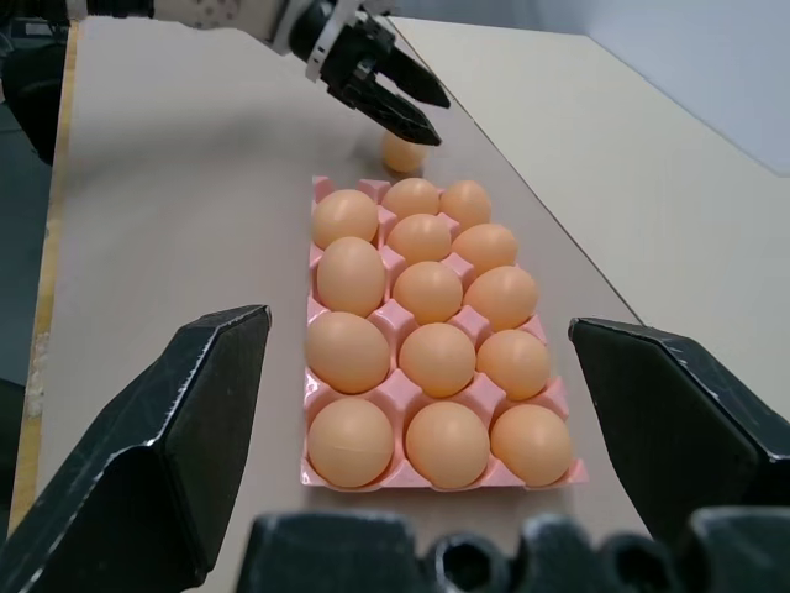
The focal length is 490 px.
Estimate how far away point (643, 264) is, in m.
0.404
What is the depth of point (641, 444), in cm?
7.8
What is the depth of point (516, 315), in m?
0.291
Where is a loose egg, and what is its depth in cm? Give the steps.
Position in the image: (403, 152)
Endpoints: (382, 148), (421, 163)
Span in pixels = √((421 − 382)² + (163 − 148)²) = 42 px
True span ≈ 3.7 cm
Distance from the camera = focal length × true span ÷ span in pixels = 490 × 3.7 ÷ 42 = 43.2 cm
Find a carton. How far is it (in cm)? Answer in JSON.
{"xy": [398, 393], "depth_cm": 23.8}
